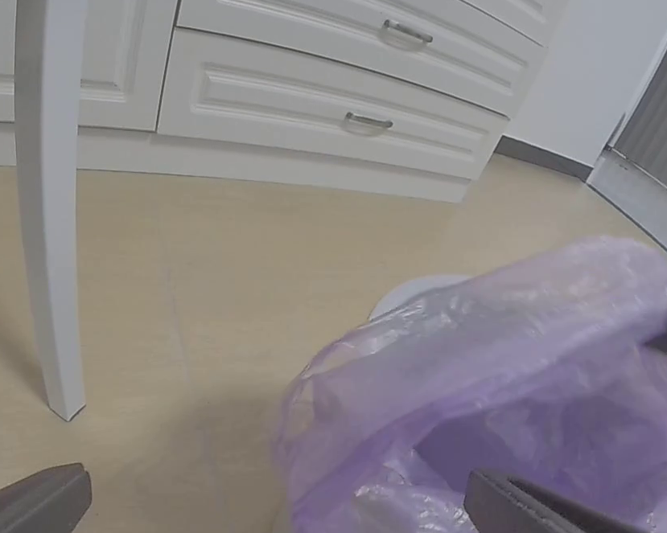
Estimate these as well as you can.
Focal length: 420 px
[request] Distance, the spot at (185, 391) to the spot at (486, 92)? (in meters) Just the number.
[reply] 0.853
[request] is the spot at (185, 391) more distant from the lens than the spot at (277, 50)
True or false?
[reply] False
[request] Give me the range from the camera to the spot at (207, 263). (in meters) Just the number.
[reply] 0.564
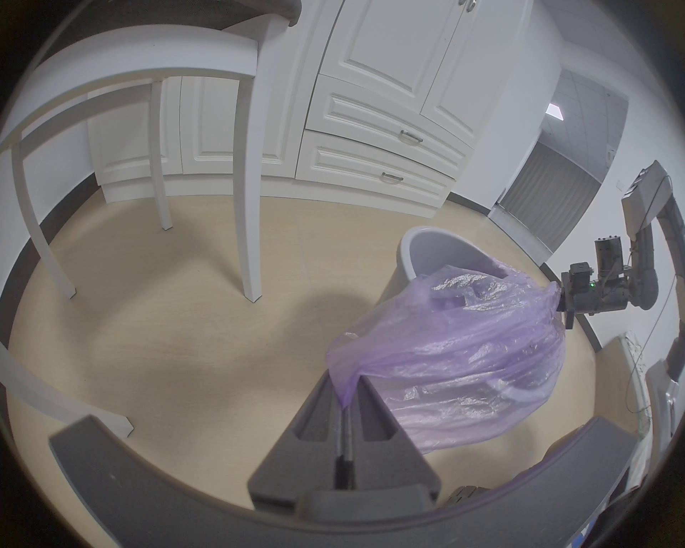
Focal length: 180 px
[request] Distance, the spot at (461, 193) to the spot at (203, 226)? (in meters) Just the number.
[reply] 2.087
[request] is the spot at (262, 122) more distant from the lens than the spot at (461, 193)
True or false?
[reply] False
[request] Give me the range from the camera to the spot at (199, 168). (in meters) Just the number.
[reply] 0.466
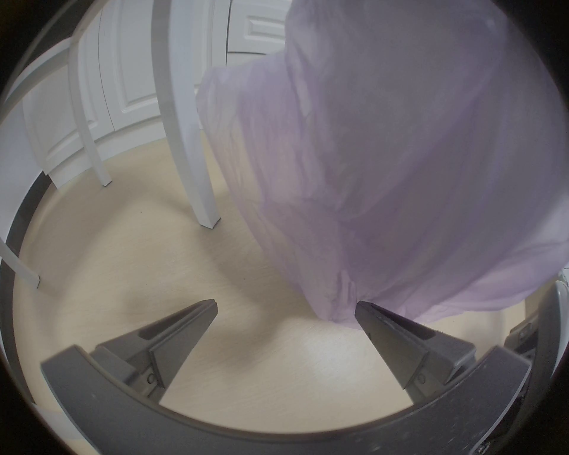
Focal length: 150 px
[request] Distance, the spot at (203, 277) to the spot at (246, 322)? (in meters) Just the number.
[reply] 0.077
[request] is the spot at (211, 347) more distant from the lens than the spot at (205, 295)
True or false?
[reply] False
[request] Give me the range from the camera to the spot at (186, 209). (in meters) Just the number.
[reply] 0.234
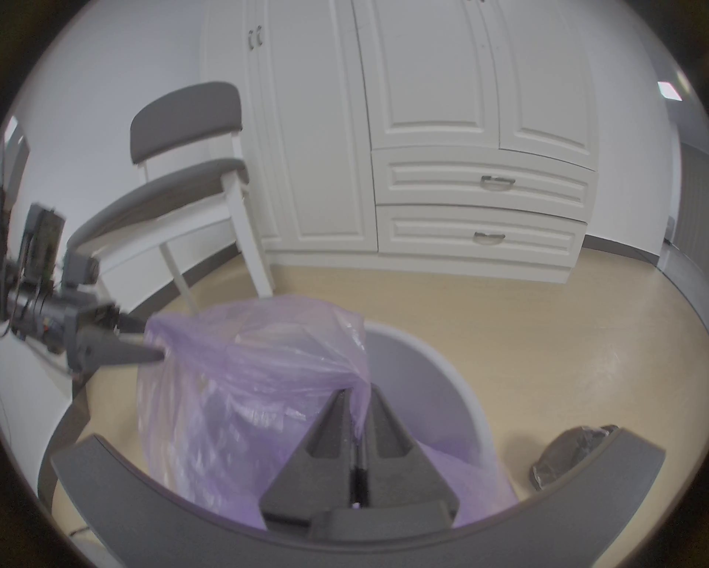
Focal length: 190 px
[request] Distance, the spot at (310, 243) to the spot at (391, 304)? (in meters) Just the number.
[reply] 0.449
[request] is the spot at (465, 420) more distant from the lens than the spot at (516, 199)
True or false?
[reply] False
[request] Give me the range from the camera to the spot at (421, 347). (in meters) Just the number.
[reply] 0.159
